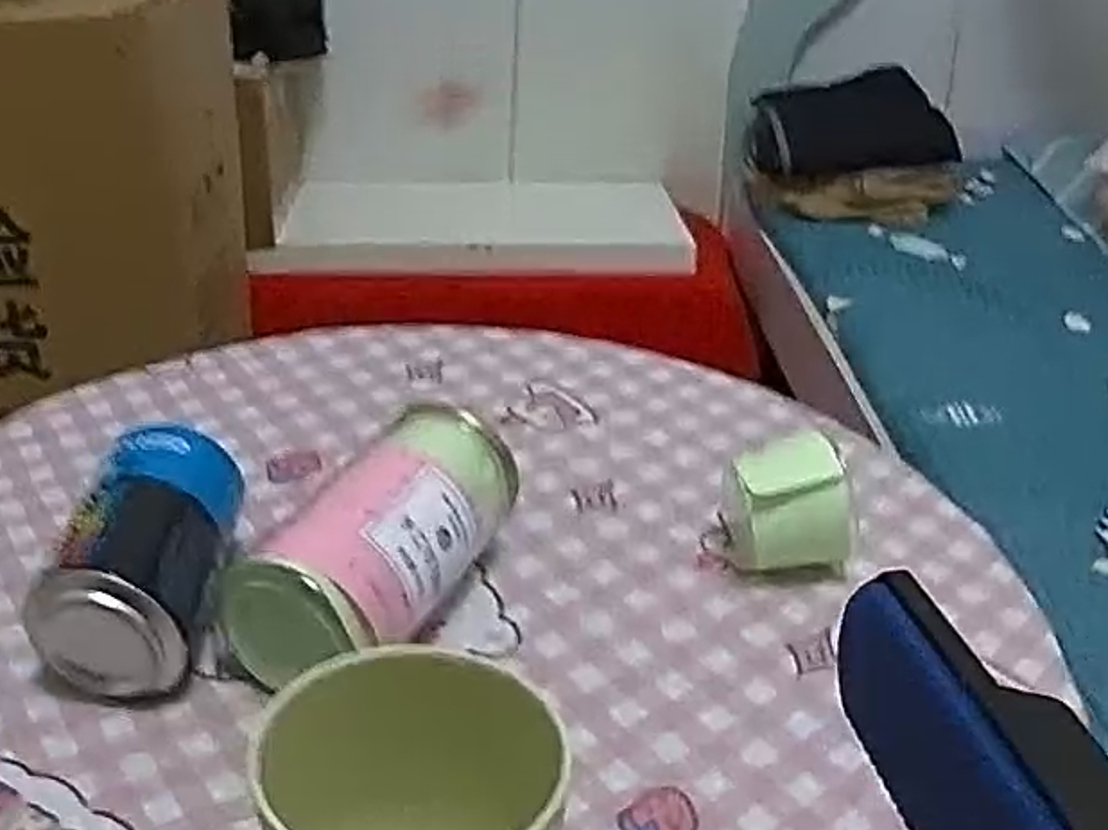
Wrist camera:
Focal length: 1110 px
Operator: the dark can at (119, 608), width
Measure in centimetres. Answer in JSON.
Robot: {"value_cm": 6}
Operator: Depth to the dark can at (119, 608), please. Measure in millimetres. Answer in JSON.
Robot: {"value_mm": 384}
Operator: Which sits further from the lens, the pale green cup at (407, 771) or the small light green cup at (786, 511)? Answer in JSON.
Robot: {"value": "small light green cup"}
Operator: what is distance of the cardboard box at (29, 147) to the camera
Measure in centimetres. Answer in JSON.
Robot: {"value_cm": 119}
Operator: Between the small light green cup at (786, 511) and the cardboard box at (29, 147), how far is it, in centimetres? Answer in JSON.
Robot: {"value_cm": 98}
